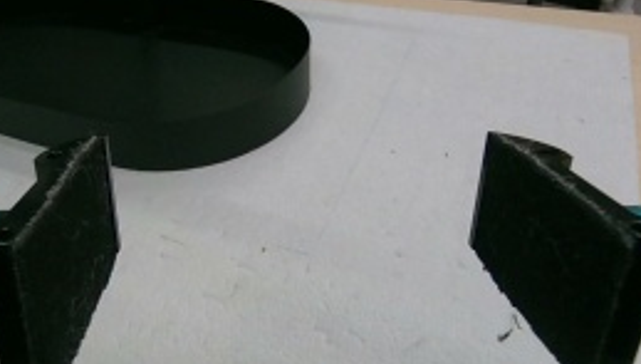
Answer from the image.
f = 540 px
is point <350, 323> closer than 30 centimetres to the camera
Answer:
yes
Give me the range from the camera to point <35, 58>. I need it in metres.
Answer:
Close to 0.368 metres.
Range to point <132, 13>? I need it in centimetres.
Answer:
I'd say 39.7 centimetres.
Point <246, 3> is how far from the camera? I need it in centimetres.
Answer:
Its depth is about 35.8 centimetres.
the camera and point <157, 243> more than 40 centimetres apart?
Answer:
no
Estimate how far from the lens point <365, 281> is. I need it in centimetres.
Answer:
21.3 centimetres.
